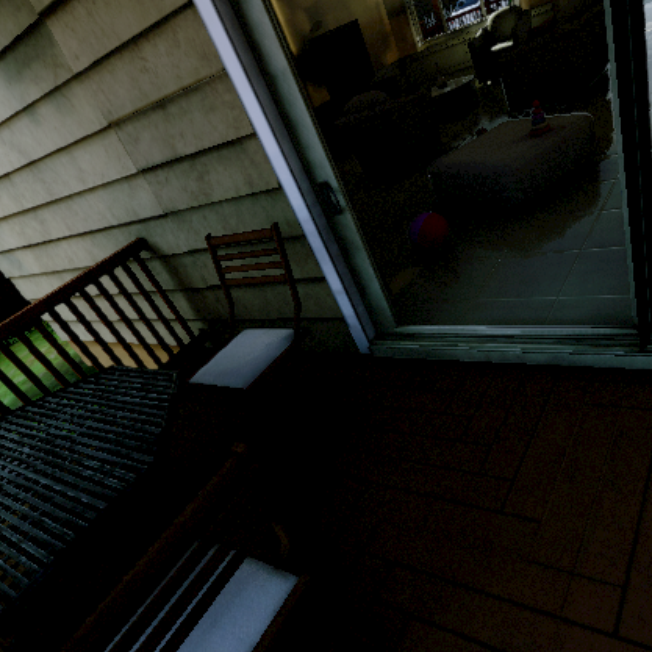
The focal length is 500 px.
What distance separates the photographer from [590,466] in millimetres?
1601

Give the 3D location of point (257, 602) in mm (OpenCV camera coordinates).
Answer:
(-156, 651, 1146)

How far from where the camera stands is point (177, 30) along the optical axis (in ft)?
7.58

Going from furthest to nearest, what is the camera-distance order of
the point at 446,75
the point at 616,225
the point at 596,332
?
the point at 446,75
the point at 616,225
the point at 596,332

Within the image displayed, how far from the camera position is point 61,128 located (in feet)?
10.6

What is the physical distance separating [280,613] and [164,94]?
233cm

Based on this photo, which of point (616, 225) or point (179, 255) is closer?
point (616, 225)

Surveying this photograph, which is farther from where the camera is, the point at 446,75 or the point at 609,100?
the point at 446,75

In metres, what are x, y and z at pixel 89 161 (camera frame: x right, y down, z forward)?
(-1.36, -0.94, 3.29)

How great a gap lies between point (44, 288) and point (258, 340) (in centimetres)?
347

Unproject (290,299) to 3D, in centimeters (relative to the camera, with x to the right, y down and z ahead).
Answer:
(-19, -14, 299)

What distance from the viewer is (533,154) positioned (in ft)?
11.4

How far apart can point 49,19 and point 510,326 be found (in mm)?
2642

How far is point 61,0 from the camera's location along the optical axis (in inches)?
103

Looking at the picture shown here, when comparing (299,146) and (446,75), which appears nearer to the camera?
(299,146)

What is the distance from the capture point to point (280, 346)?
88.0 inches

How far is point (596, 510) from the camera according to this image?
4.78ft

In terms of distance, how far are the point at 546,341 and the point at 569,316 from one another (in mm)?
292

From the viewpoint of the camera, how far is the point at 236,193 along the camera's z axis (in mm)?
2688

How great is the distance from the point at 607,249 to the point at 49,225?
3.89 m

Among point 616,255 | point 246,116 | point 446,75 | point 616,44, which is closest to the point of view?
point 616,44

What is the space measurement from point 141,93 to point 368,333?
62.9 inches

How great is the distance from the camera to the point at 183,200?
2.99 metres
